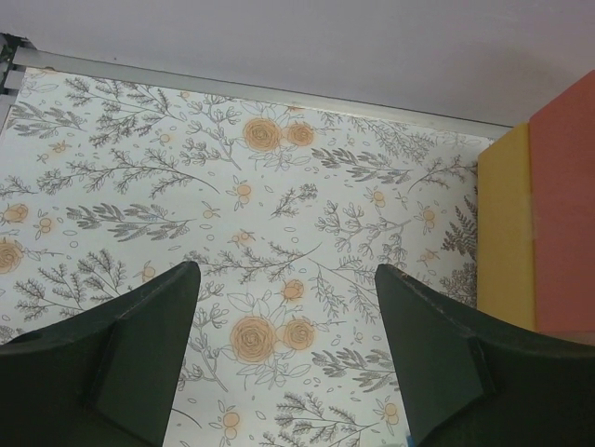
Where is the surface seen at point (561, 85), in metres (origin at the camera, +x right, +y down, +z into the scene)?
(0.299, -0.156, 0.397)

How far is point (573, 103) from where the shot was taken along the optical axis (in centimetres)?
28.9

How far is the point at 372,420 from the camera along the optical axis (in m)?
0.32

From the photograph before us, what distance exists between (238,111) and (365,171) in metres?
0.15

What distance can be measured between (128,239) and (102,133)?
0.11 meters

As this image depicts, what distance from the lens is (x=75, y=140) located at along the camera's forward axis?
344 mm

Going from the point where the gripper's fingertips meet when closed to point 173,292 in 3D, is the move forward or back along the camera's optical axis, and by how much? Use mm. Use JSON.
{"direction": "back", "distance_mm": 31}

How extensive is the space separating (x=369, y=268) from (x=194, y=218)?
6.85 inches

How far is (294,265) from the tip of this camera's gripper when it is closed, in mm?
195

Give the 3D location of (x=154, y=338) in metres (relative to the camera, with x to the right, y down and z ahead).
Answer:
(-0.039, 0.032, 0.103)

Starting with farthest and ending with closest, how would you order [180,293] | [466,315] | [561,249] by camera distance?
[561,249], [180,293], [466,315]

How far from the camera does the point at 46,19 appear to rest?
0.34 metres

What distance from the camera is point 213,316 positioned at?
318 millimetres

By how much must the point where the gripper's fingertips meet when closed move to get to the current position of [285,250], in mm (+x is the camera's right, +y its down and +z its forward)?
(-3, 4, 198)

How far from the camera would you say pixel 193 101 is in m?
0.38

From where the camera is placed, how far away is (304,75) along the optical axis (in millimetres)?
400

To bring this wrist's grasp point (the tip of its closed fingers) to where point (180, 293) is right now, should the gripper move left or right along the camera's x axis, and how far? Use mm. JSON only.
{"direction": "left", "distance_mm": 37}

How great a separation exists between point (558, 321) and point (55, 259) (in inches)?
15.77

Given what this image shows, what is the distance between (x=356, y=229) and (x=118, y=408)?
1.000ft

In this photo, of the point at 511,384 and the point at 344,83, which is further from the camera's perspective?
the point at 344,83

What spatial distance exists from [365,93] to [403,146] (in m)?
0.08

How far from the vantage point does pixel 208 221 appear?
34.3 cm

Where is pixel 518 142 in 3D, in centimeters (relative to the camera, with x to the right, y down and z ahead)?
(21.6, -7.9, 34.2)

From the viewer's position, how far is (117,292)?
0.31m

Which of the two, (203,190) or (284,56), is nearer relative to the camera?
(203,190)

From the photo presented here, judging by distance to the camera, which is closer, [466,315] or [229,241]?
[466,315]

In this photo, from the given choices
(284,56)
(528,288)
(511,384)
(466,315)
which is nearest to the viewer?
(511,384)
